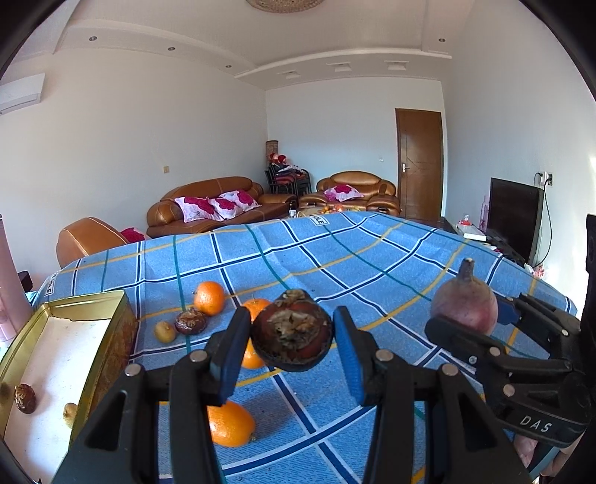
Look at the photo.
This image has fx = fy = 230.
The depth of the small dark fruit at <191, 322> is 24.1 centimeters.
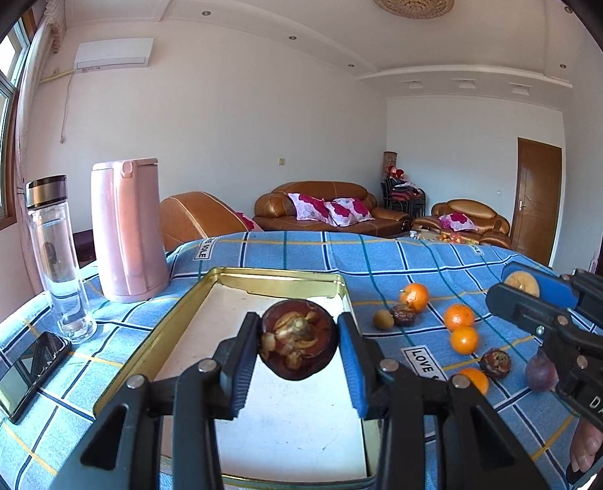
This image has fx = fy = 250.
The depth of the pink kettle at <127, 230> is 25.8 centimeters.
